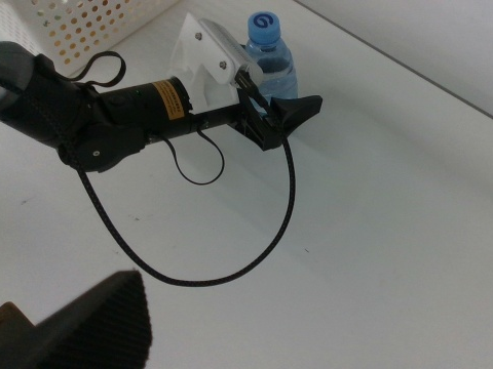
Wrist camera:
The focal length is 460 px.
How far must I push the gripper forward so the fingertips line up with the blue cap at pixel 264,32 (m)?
about 0.362 m

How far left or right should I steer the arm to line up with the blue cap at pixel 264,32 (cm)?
4.9 cm to the left

